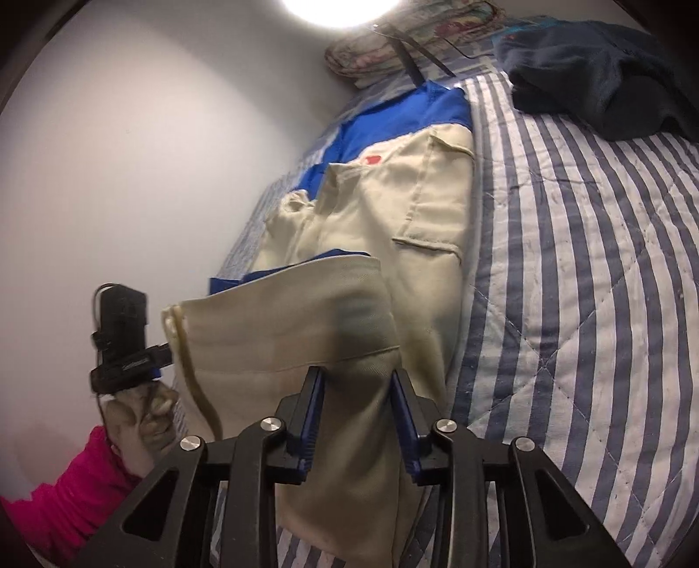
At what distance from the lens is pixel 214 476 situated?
0.061 meters

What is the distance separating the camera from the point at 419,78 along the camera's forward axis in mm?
436

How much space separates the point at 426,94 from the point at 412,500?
51.4 centimetres

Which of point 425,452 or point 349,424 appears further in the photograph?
point 349,424

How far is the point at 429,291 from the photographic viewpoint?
0.153 m

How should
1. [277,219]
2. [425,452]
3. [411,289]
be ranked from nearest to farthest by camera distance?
[425,452] → [411,289] → [277,219]

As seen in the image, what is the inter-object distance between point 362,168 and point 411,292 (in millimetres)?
191

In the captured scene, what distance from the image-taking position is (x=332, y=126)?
2.565ft

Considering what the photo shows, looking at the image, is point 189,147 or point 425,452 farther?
point 189,147

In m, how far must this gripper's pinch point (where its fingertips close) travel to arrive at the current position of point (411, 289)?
0.064

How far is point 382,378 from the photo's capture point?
114 millimetres

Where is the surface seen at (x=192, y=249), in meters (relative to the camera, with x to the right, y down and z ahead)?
(-0.385, -0.126, 0.571)

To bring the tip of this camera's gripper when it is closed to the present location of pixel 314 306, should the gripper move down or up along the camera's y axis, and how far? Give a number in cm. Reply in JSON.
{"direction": "up", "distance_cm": 3.4}

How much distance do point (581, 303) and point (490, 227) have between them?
0.291 feet

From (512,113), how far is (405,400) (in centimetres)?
32.7

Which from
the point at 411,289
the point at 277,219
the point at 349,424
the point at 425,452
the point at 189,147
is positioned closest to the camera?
the point at 425,452

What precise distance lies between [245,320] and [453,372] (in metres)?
0.121

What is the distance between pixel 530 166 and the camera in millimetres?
169

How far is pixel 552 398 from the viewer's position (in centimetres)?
9.8

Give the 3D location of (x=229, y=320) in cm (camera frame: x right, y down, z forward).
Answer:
(-7.1, 1.1, 14.8)

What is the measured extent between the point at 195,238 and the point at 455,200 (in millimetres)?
610

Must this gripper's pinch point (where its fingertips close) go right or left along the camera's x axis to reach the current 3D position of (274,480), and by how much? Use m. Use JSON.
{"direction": "left", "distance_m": 0.023}

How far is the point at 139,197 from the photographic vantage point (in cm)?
45.2

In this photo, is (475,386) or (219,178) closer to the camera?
(475,386)

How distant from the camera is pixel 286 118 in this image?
2.330ft

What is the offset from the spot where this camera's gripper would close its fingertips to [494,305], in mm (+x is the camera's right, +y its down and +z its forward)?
(86, -34, 16)

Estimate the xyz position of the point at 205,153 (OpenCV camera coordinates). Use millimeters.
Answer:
(-381, -390, 555)
